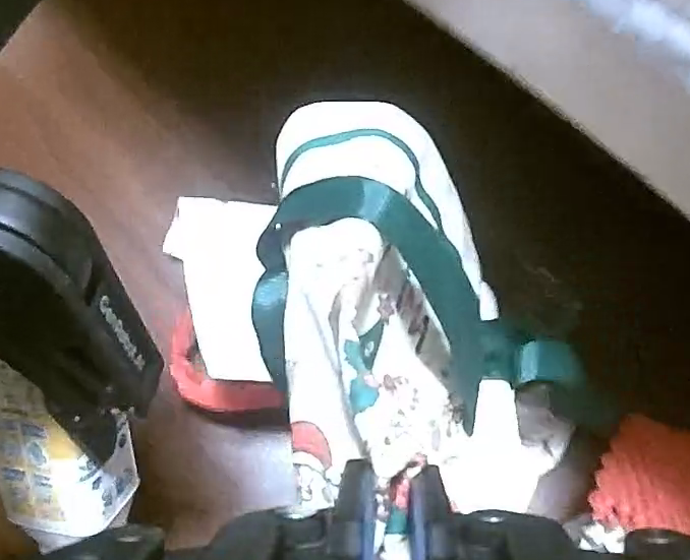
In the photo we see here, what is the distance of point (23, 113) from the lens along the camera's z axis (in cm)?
47.6

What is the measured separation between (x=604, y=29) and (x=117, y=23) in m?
0.392

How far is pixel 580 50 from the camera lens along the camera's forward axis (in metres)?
0.203

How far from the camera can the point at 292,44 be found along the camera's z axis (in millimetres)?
474

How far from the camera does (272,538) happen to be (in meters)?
0.094

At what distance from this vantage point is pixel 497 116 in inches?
17.77

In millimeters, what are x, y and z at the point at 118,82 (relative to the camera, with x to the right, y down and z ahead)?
(-151, -131, 475)

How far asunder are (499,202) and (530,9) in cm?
23.5

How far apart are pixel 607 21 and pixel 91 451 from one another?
9.43 inches

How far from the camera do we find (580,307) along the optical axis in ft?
1.351

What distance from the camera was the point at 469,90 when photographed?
1.503 ft

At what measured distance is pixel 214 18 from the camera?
483mm

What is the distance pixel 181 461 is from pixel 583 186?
28.4 cm

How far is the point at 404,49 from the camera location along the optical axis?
46.9 centimetres

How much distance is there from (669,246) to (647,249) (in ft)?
0.048

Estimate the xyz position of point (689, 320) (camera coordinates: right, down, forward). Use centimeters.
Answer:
(20.0, 2.3, 40.8)

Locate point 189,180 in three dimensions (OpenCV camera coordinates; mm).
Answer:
(-95, -61, 454)
